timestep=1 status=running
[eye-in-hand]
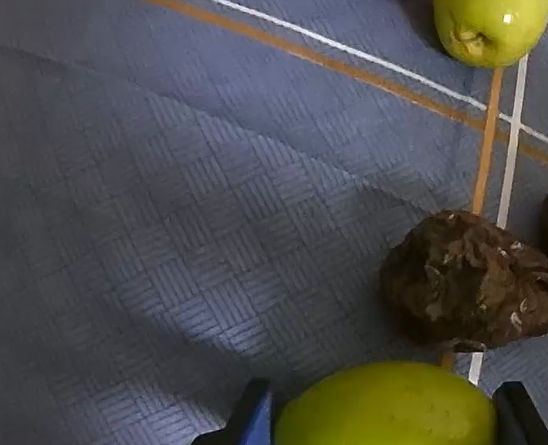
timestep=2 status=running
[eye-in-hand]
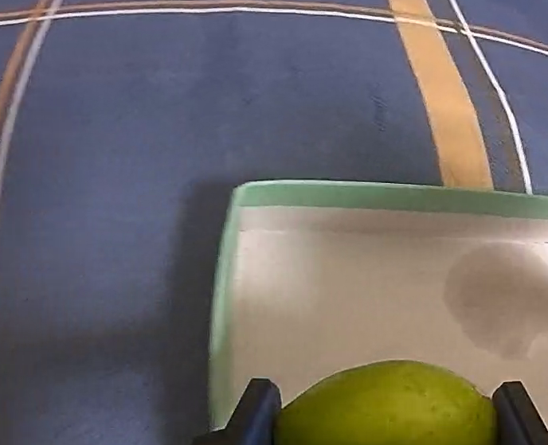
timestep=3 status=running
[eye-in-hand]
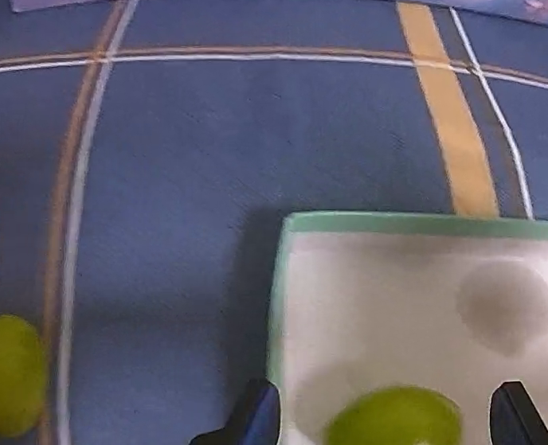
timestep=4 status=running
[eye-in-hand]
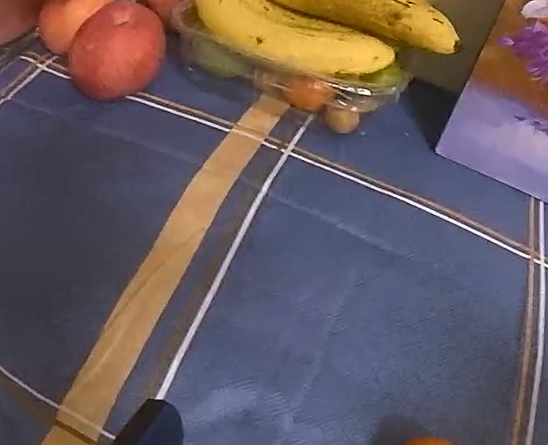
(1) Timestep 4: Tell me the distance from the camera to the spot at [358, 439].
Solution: approx. 22.5 centimeters
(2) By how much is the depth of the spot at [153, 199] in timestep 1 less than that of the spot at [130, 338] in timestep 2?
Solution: 3.1 centimeters
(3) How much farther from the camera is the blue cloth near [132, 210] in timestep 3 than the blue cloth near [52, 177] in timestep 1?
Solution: 10.1 centimeters
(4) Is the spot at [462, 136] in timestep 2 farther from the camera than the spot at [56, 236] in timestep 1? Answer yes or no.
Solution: yes
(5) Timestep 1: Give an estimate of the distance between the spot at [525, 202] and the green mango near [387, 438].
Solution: approx. 9.3 centimeters
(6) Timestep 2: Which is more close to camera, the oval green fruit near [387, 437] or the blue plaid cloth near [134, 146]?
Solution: the oval green fruit
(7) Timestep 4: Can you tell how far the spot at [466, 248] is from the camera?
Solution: approx. 31.0 centimeters
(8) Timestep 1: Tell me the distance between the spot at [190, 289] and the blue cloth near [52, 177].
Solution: approx. 5.2 centimeters
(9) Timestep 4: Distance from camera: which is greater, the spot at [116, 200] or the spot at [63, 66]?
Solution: the spot at [63, 66]
